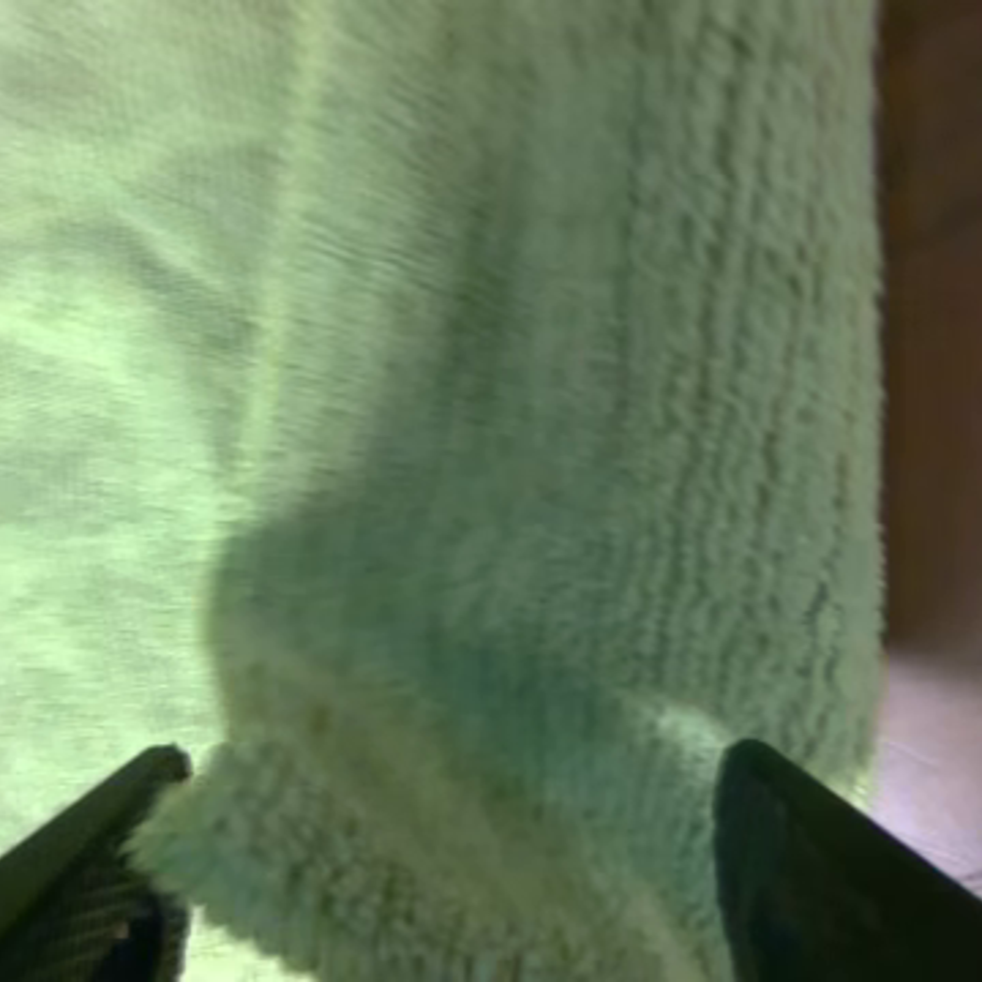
> Which one, up or down in the camera frame, makes the tool point straight at the green cloth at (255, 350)?
A: down
B: up
B: up
> find the forward offset of the green cloth from the fingertips along the approach axis
A: 3.2 cm
B: 2.0 cm
C: 8.1 cm
D: 5.1 cm
D: 5.1 cm
> To grab the green cloth, do I steer left or right?
A: right
B: left
B: left
